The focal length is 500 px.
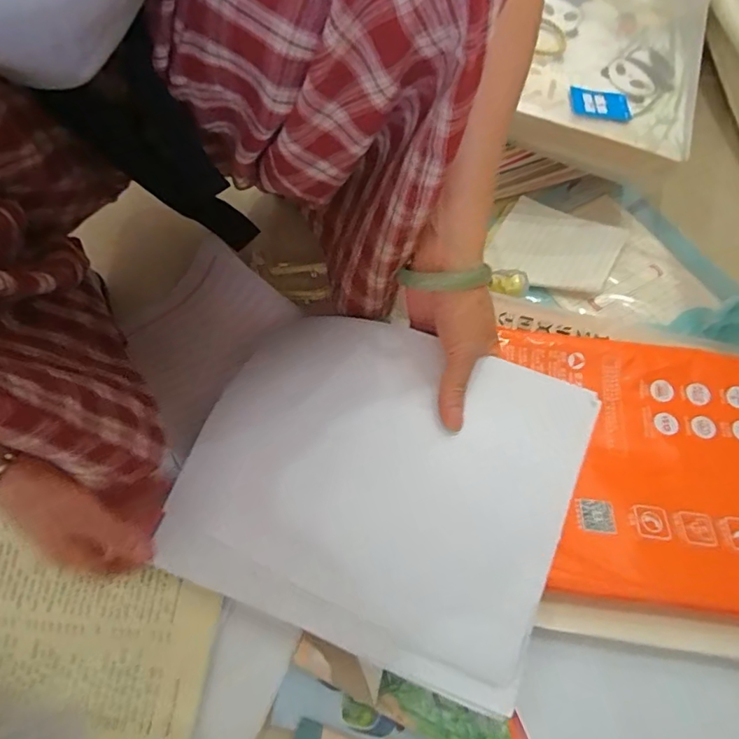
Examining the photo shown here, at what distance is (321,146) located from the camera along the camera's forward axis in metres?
0.281

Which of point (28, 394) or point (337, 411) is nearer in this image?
point (28, 394)

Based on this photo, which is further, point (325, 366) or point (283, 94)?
point (325, 366)

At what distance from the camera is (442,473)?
14.75 inches

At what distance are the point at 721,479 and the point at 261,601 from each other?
38.0 centimetres

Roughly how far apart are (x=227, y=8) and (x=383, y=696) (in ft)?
1.427

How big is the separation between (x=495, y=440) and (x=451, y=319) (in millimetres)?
97

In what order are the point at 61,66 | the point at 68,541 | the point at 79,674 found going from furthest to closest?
the point at 79,674 > the point at 68,541 > the point at 61,66

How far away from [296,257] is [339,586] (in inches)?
15.82

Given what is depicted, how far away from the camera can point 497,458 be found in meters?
0.372

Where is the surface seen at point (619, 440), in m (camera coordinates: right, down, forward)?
(0.211, 0.060, 0.425)

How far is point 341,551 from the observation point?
371mm

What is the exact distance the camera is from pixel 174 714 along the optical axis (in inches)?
14.88

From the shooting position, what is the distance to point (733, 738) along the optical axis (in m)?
0.353

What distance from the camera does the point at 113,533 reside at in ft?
1.185

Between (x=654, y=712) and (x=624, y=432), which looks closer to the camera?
(x=654, y=712)

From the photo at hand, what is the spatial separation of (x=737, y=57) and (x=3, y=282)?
0.792 meters

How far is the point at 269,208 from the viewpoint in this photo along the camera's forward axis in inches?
24.45

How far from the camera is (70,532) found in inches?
13.45

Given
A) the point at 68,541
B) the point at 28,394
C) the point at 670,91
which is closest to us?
the point at 28,394

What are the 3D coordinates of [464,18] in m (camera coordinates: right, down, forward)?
(0.038, -0.142, 0.204)

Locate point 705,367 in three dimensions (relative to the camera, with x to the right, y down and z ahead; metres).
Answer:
(0.301, -0.002, 0.452)

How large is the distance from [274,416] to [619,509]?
28.8 centimetres
